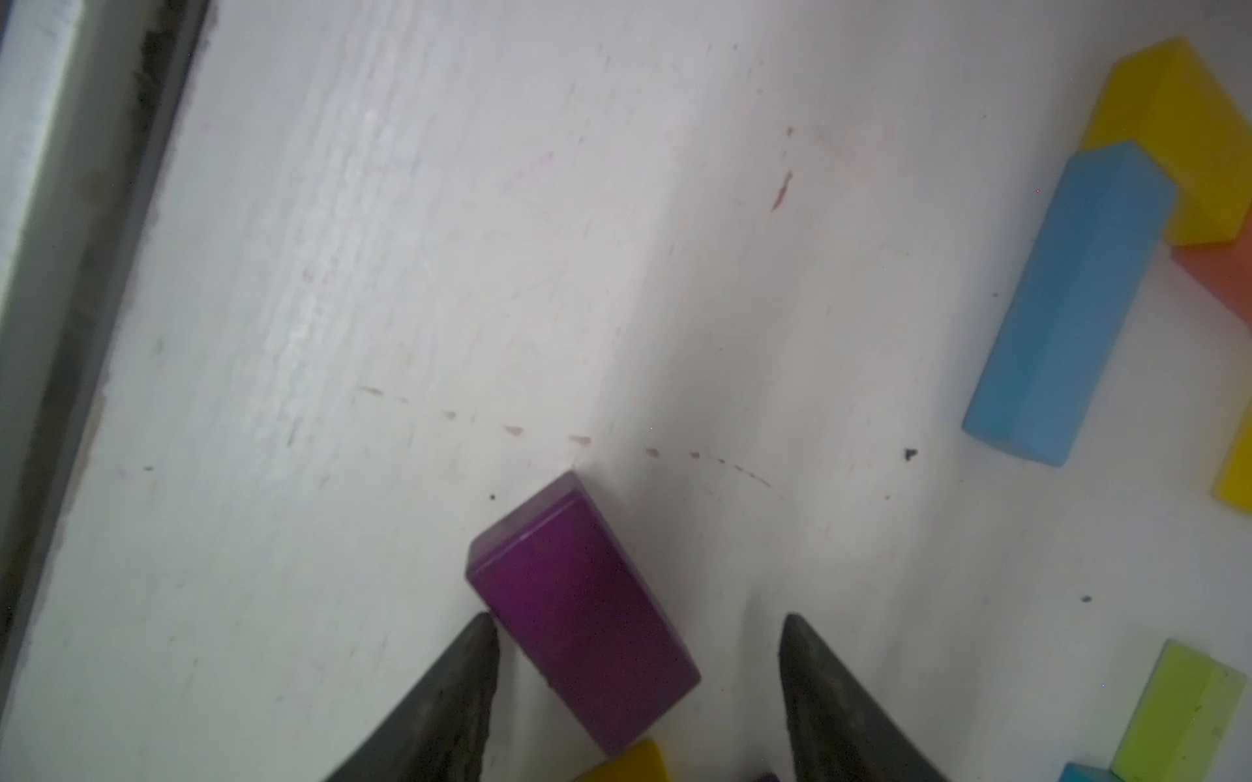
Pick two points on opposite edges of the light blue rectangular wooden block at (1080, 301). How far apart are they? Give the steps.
Physical span ≈ 3.5 cm
Edge pixels: (1022, 277), (1123, 320)
Apparent span = √((1123 − 1022)² + (320 − 277)²) = 110 px
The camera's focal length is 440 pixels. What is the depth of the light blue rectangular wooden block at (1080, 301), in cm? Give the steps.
Distance from the camera = focal length × physical span / apparent span = 440 × 3.5 / 110 = 14.0 cm
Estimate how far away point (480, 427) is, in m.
0.101
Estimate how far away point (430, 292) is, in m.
0.094
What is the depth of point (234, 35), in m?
0.081
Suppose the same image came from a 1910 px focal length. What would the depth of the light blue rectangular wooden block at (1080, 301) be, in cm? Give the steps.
Distance from the camera = focal length × physical span / apparent span = 1910 × 3.5 / 110 = 60.8 cm
